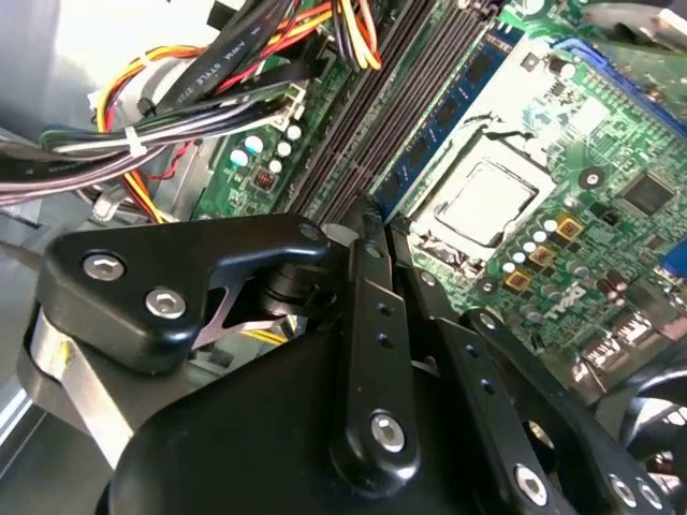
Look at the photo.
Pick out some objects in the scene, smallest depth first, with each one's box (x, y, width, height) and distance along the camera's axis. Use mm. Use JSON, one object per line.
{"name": "blue RAM stick", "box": [375, 24, 148, 195], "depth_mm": 138}
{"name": "green motherboard", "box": [195, 0, 492, 383], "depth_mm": 184}

